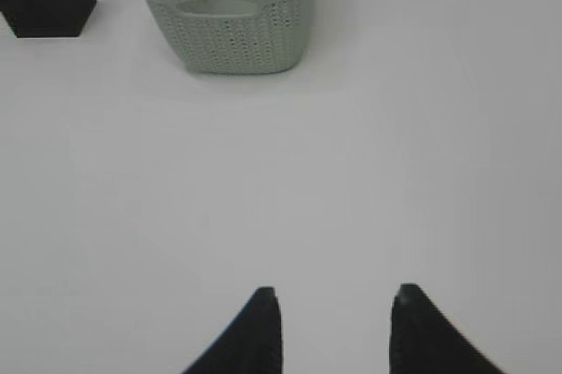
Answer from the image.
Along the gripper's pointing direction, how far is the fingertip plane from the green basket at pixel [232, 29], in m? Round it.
Still 0.39 m.
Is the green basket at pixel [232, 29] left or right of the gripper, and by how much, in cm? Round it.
Best guess: 8 cm to the left.
